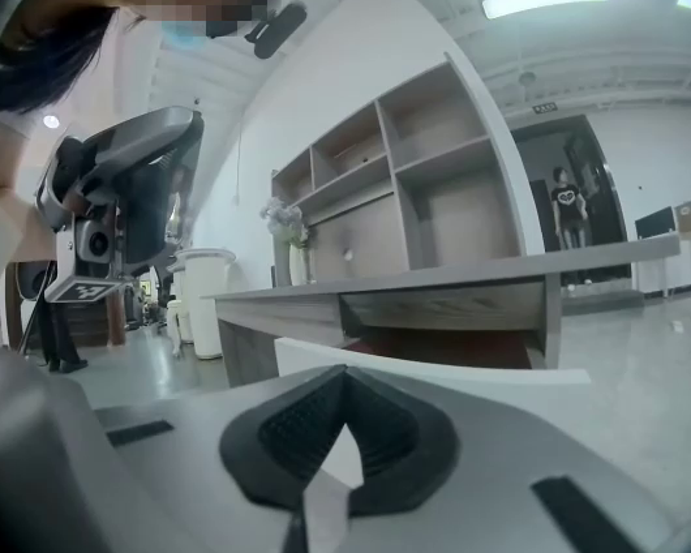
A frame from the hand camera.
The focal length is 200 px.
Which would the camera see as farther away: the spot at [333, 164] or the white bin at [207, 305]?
I think the white bin at [207, 305].
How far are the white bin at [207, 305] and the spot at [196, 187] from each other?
roughly 120.7 in
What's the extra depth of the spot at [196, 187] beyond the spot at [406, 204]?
I'd say 96.1 in.
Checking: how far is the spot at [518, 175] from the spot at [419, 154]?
Straight line: 12.0 in.
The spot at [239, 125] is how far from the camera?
I'd say 72.3 in.
